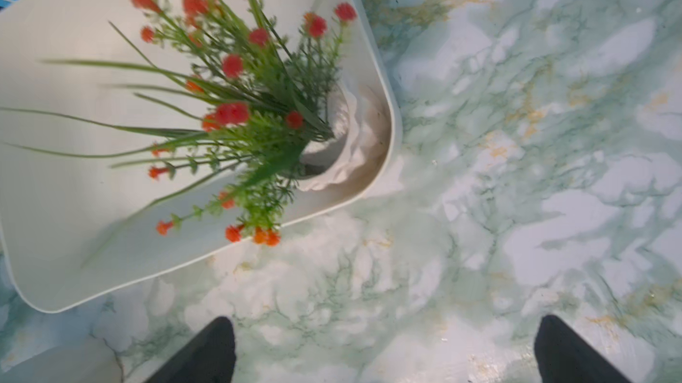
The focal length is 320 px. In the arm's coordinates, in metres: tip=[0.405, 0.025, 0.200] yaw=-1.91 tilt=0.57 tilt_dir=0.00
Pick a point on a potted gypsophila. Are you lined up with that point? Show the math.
Potted gypsophila: pixel (279, 112)
Spot straight below the gripper: (420, 233)
Offset right in the image ~ -0.062 m
Offset up in the image ~ 0.075 m
Image right, in the arm's axes = (cos(yaw), sin(yaw)) = (cos(-1.91), sin(-1.91)) = (-0.333, -0.943)
Image up, in the arm's axes = (-sin(yaw), cos(yaw)) = (0.943, -0.333)
Move = offset right * image right + offset up * image up = -0.062 * (-0.333, -0.943) + 0.075 * (0.943, -0.333) = (0.091, 0.033) m
Target = tip + move = (0.405, 0.025) + (0.091, 0.033) = (0.496, 0.058) m
Length of the move = sqrt(0.091**2 + 0.033**2) = 0.097 m
Lined up (within 0.02 m)? 0.097 >= 0.02, so no
